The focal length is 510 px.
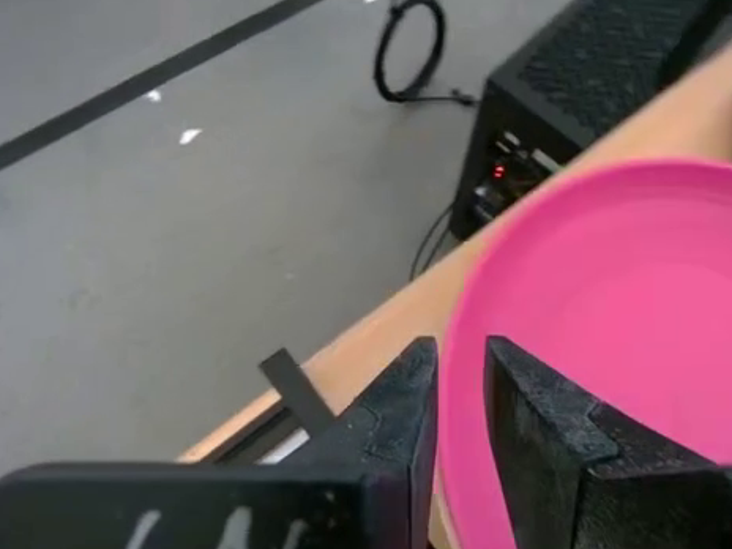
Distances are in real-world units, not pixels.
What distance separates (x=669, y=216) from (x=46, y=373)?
136.7 centimetres

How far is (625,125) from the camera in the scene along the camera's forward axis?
244 millimetres

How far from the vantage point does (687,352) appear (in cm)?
18.1

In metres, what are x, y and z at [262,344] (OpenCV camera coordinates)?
(-0.239, 0.165, 1.231)

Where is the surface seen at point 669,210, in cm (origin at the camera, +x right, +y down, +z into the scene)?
(11.3, -2.4, 17.9)

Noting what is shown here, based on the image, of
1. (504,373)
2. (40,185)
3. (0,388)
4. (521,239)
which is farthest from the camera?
(40,185)

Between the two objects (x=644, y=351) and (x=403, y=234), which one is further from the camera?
(x=403, y=234)

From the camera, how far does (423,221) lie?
52.27 inches

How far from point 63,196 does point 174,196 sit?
11.14 inches

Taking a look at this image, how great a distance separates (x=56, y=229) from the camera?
1.364 metres

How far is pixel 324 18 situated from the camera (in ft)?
5.204

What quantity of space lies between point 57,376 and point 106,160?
57.7cm

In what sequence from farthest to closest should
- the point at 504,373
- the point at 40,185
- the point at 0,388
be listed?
the point at 40,185 → the point at 0,388 → the point at 504,373

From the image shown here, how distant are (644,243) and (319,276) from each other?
1129mm

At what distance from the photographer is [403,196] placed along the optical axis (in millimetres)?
1357

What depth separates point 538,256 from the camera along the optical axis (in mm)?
180

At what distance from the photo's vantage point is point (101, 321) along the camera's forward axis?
1.271 metres

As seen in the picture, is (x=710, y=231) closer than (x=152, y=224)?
Yes

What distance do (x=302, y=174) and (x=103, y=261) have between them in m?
0.537

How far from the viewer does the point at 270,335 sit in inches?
48.75

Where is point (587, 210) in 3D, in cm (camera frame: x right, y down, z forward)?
(8.1, -2.3, 17.8)

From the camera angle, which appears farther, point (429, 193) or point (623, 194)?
point (429, 193)

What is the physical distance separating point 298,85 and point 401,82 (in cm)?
29.6
